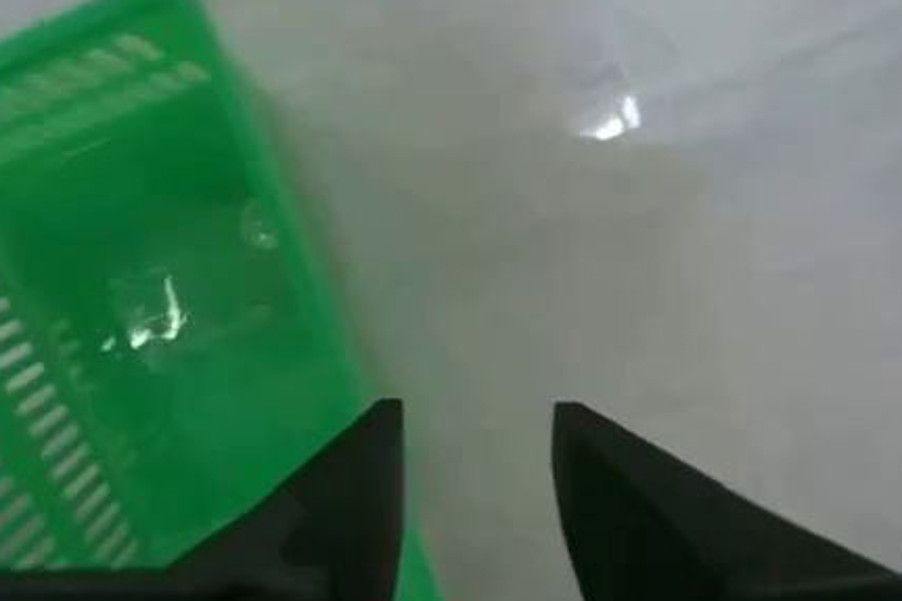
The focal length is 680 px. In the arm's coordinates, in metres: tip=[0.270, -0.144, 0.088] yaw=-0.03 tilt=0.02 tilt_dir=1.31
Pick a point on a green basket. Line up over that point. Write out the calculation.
Green basket: at (28, 260)
Spot straight below the gripper: (453, 274)
Gap right in the image ≈ -0.127 m
Gap up in the image ≈ 0.002 m
Image right, in the arm's axes = (cos(yaw), sin(yaw)) = (cos(-0.03), sin(-0.03)) = (1.000, -0.030)
Image up, in the arm's axes = (-sin(yaw), cos(yaw)) = (0.030, 1.000)
Move = gap right × image right + gap up × image up = -0.127 × (1.000, -0.030) + 0.002 × (0.030, 1.000) = (-0.127, 0.006) m
Target = tip + move = (0.270, -0.144) + (-0.127, 0.006) = (0.143, -0.138) m
Length of the move = √((-0.127)² + 0.006²) = 0.127 m
Already lined up (within 0.02 m)? 0.127 ≥ 0.02, so no
